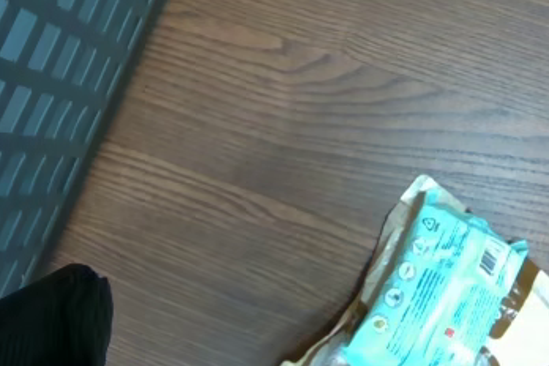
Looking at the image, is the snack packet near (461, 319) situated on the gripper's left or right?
The snack packet near (461, 319) is positioned to the gripper's right.

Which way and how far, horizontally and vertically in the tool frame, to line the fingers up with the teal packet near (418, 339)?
Aligning the claw with the teal packet near (418, 339) in the tool frame takes 4.5 cm right and 20.3 cm down.

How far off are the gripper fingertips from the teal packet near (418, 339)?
Straight-line range from the fingertips to the teal packet near (418, 339): 26.4 cm.

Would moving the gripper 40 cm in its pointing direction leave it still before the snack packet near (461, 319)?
Nope.

